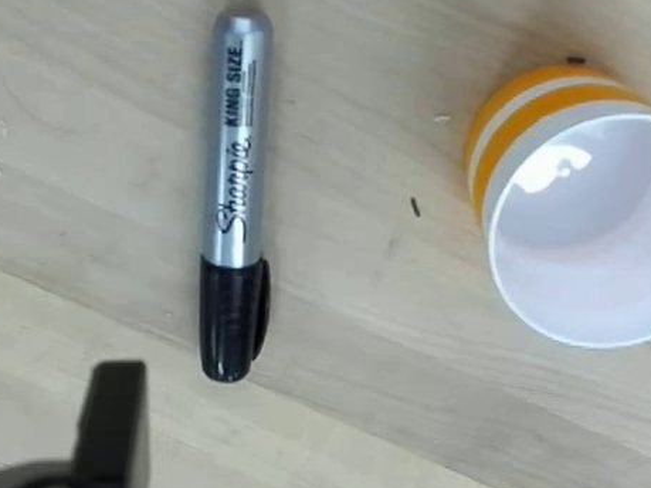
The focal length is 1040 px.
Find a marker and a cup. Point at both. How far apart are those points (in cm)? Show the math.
Marker: pixel (238, 192), depth ≈ 37.0 cm
Cup: pixel (599, 213), depth ≈ 37.6 cm
Gap in the image plane ≈ 13.0 cm
Depth gap = 37.6 - 37.0 = 0.6 cm
Total distance = √(gap in the image plane² + depth gap²) = √(13.0² + 0.6²) = 13.0 cm
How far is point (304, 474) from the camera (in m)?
0.442
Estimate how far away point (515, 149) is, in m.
0.307
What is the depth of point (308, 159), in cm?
38.5
